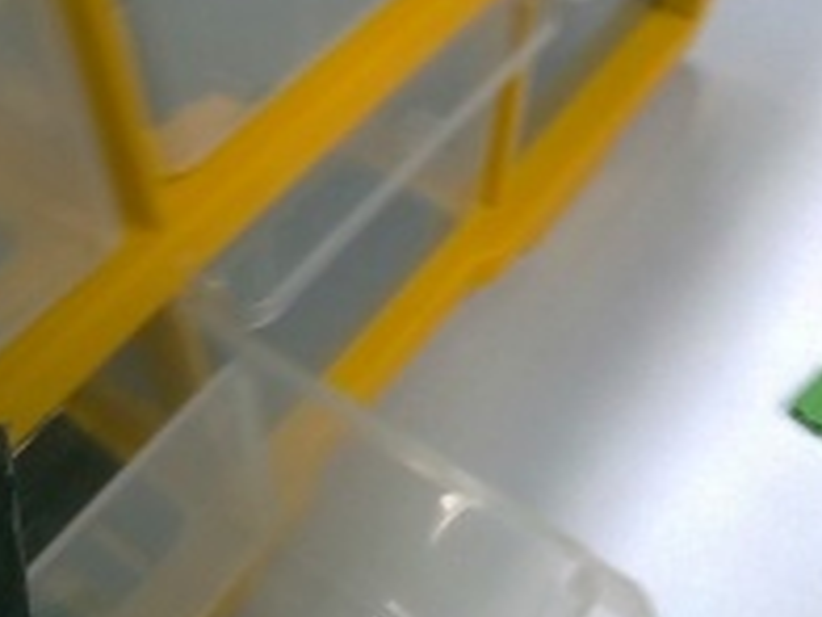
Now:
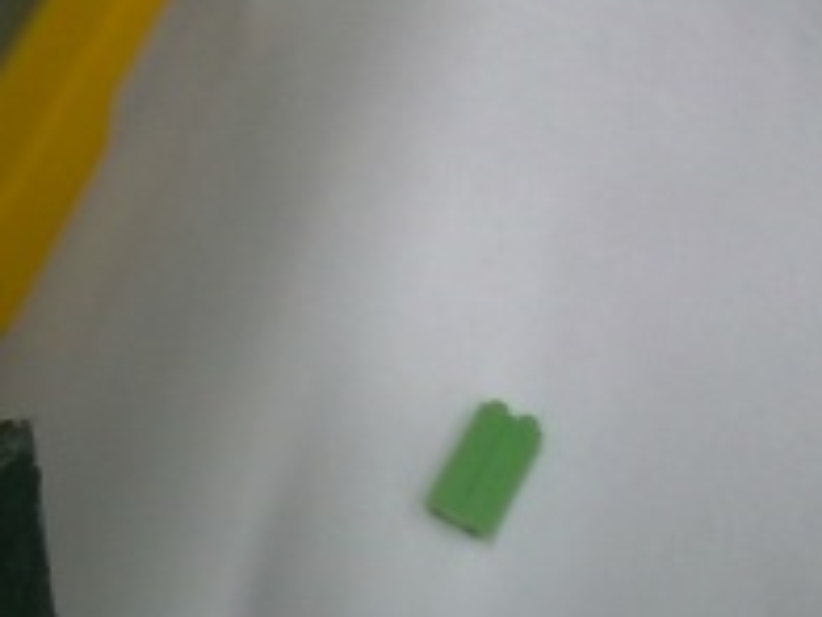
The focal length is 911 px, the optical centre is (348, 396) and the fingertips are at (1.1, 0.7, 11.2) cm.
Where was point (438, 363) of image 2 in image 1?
[804, 335]
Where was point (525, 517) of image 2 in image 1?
out of view
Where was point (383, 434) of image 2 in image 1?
[762, 365]
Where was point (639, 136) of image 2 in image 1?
out of view
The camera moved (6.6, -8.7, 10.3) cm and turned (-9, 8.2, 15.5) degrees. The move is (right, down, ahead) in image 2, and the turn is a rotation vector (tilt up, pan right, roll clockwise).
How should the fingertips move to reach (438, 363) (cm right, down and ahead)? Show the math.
Same point in image 1: (804, 335)
Lens distortion: small
With the camera's turn undone = (804, 335) rotated by (9, -8.2, -15.5) degrees = (614, 97)
Shift in y = 97 - 363 = -266 px
Pixels from centre = 97 - 396 = -299 px
Depth = (focal length * move down - pixels from centre * move ahead) / shift = (911 * (-8.7) - (-299) * 10.3) / (-266) = (-7925.7 - (-3079.7)) / (-266) = -4846 / (-266) = 18.2 cm
Right of the camera = (x - centre x) * depth / focal length = (438 - 348) * 18.2 / 911 = 1.8 cm
Down from the camera = (y - centre y) * depth / focal length = (363 - 396) * 18.2 / 911 = -0.7 cm
Offset = (right, down, depth) - fingertips = (1.8, -0.7, 18.2) - (1.1, 0.7, 11.2) = (0.7, -1.4, 7.0) cm
Would the fingertips close on that exact spot? no
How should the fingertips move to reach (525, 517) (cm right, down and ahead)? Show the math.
Same point in image 1: out of view, so can't triangulate
Depth ~ 16.9 cm
Right of the camera = (x - centre x) * depth / focal length = (525 - 348) * 16.9 / 911 = 3.3 cm
Down from the camera = (y - centre y) * depth / focal length = (517 - 396) * 16.9 / 911 = 2.2 cm
Offset = (right, down, depth) - fingertips = (3.3, 2.2, 16.9) - (1.1, 0.7, 11.2) = (2.2, 1.5, 5.7) cm
Would the fingertips close on that exact spot? no
